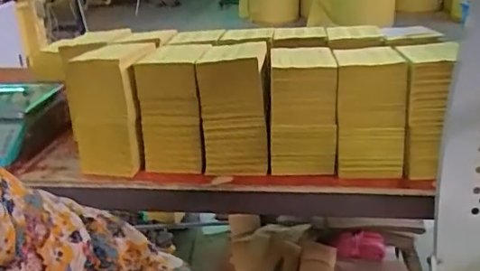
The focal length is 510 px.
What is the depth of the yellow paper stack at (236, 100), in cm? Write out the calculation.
Endpoints: (230, 44), (238, 175)
Real size ≈ 26.1 cm
Size in pixels = sqrt((238 - 230)^2 + (175 - 44)^2) = 131 px
Depth = focal length * real size / size in pixels = 510 * 26.1 / 131 = 101.6 cm
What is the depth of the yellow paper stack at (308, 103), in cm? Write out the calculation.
Endpoints: (303, 47), (303, 175)
Real size ≈ 24.8 cm
Size in pixels = 175 - 47 = 128 px
Depth = focal length * real size / size in pixels = 510 * 24.8 / 128 = 98.8 cm
